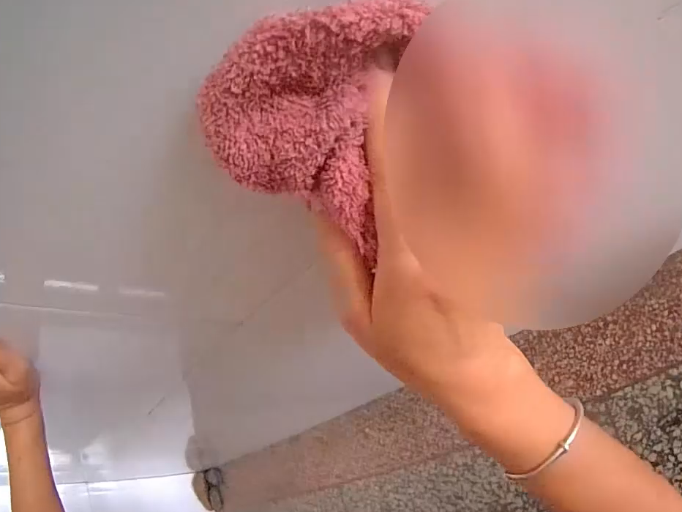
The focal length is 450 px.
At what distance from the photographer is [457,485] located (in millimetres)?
673

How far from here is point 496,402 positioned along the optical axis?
20.1 cm

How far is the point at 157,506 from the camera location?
132.2cm

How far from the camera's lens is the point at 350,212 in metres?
0.166

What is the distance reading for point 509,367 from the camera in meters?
0.209

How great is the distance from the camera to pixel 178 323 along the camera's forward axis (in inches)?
55.95

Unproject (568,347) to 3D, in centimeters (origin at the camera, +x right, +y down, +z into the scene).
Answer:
(32.0, 13.0, 57.3)

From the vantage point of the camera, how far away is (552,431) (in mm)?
207

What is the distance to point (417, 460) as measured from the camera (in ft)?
2.441

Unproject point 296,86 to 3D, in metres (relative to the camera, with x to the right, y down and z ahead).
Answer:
(-0.016, -0.054, 0.138)

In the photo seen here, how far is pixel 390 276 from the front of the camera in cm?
17.4

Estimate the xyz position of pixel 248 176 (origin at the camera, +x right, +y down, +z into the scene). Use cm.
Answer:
(-3.3, -2.7, 15.3)
